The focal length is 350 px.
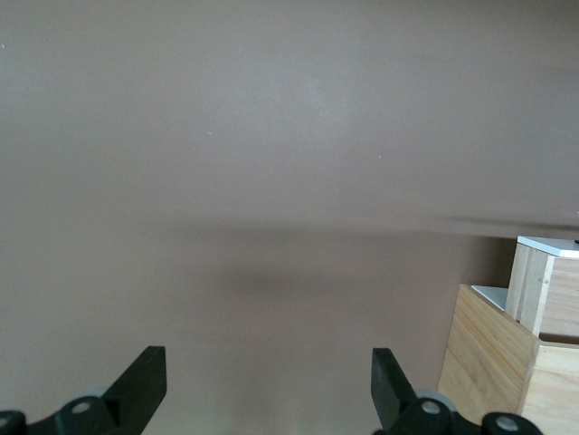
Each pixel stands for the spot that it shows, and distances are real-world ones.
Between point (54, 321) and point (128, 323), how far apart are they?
13.4cm

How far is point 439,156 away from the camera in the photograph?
572 mm

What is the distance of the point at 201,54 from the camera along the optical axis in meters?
0.540

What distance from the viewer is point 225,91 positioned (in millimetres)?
551

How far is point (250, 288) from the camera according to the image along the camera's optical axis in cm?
61.6

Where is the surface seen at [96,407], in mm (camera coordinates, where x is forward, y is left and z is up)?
(104, 59, -56)

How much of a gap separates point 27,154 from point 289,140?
16.88 inches

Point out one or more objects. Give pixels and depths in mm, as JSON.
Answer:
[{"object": "box", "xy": [488, 363], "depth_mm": 506}]

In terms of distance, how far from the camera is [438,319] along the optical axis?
0.629m

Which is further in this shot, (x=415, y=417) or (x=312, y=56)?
(x=312, y=56)

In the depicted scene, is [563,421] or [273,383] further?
[273,383]

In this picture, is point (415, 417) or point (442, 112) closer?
point (415, 417)

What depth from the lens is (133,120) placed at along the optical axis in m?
0.559

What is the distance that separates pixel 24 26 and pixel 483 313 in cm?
82.5

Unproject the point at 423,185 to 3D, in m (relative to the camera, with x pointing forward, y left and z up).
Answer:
(0.582, -0.219, 0.060)

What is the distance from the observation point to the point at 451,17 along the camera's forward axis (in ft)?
1.739

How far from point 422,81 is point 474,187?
0.637 ft

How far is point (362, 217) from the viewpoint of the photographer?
592 millimetres
